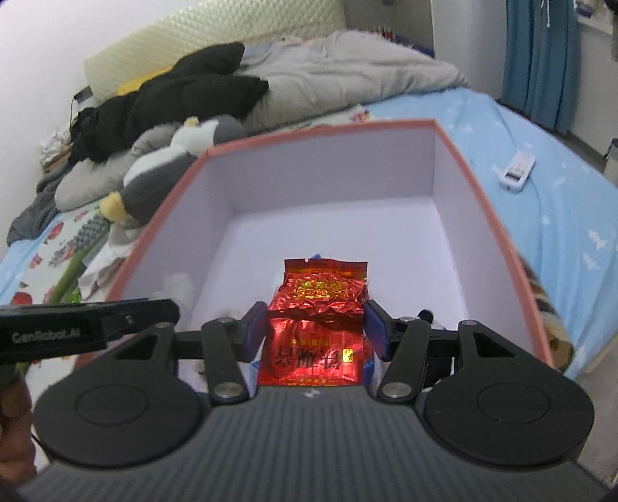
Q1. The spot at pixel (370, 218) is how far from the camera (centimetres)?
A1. 36.3

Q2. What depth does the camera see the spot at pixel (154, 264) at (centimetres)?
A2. 24.9

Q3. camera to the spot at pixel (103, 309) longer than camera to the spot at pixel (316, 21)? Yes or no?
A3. no

